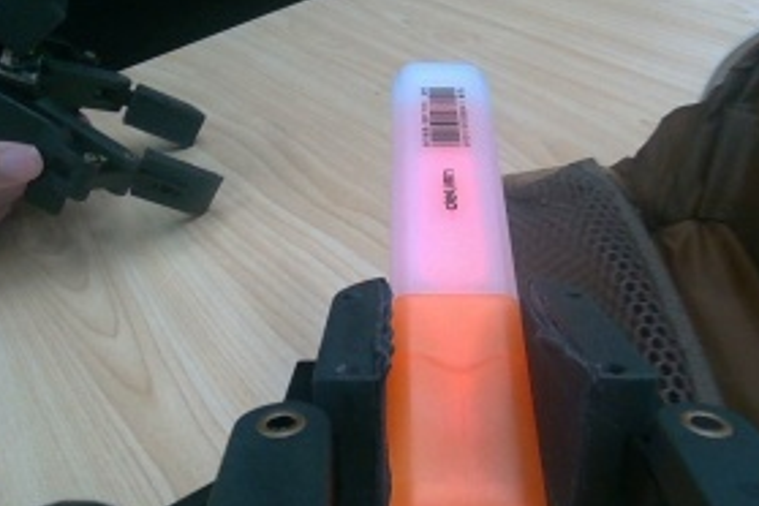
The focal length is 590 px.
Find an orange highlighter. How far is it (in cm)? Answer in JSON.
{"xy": [461, 417], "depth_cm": 8.7}
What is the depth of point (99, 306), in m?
0.268
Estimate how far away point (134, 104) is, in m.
0.333
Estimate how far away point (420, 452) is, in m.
0.084
